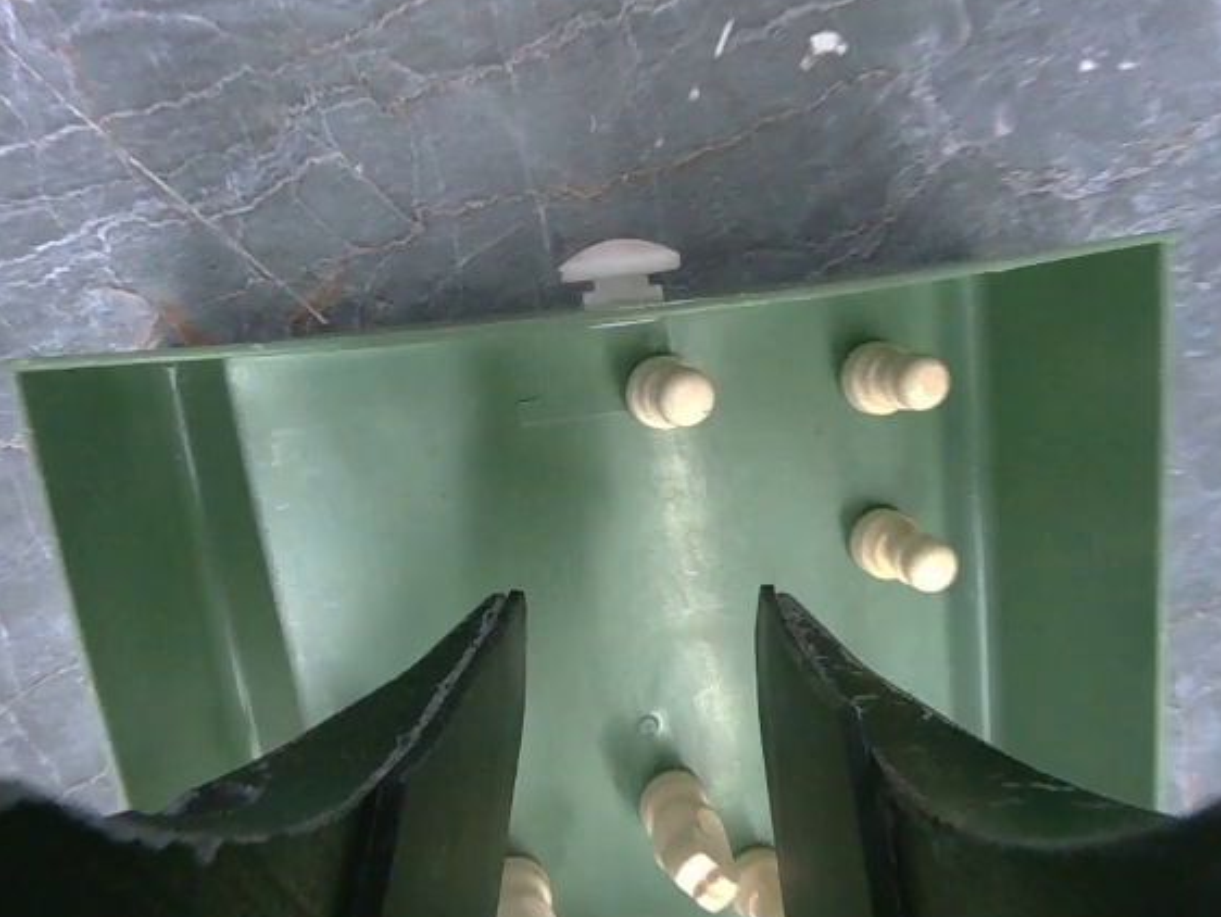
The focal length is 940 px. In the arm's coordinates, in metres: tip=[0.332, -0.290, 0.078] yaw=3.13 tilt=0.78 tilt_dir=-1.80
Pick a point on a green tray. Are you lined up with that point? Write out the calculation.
Green tray: pixel (313, 487)
Going straight down, the gripper lands at: (583, 550)
Gap right in the picture ≈ -0.057 m
Gap up in the picture ≈ 0.016 m
Picture right, in the arm's axes = (cos(yaw), sin(yaw)) = (cos(3.13), sin(3.13)) = (-1.000, 0.012)
Picture up, in the arm's axes = (-sin(yaw), cos(yaw)) = (-0.012, -1.000)
Move = gap right × picture right + gap up × picture up = -0.057 × (-1.000, 0.012) + 0.016 × (-0.012, -1.000) = (0.057, -0.017) m
New position = tip + move = (0.332, -0.290) + (0.057, -0.017) = (0.389, -0.307) m
Length of the move = √(0.057² + (-0.017)²) = 0.059 m
Lined up (within 0.02 m)? 0.059 ≥ 0.02, so no
